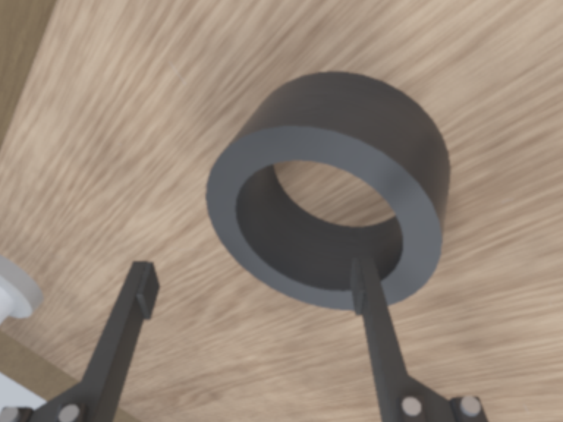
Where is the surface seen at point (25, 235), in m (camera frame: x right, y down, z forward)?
(-0.223, 0.021, 0.386)

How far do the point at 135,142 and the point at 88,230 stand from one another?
0.390 ft

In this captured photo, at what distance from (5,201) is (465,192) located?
1.143 feet

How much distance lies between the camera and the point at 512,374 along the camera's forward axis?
0.282m

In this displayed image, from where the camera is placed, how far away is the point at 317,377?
0.375 meters

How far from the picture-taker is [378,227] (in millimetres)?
234

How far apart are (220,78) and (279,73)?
0.102 ft

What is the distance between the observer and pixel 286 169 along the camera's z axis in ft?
0.774

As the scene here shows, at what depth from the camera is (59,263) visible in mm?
399

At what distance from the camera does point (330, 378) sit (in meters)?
0.369

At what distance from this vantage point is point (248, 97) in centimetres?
21.5

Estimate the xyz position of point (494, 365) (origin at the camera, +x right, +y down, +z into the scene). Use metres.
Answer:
(0.141, 0.102, 0.282)

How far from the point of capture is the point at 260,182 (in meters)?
0.223

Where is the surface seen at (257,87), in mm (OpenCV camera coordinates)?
(-11, -59, 209)

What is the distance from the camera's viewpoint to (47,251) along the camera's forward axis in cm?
39.2
